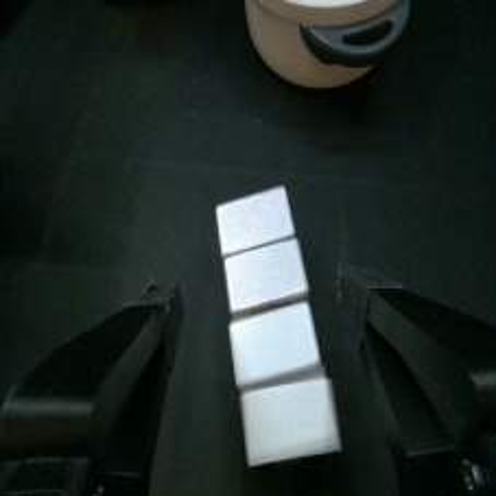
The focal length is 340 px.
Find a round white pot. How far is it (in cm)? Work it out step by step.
Location: (315, 27)
Edges: (250, 26), (403, 26)
Apparent span = 403 - 250 = 153 px
True span ~ 9.1 cm
Depth = focal length * true span / apparent span = 340 * 9.1 / 153 = 20.2 cm
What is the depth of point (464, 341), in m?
0.082
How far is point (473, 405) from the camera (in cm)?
7.2
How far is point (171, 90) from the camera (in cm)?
24.3
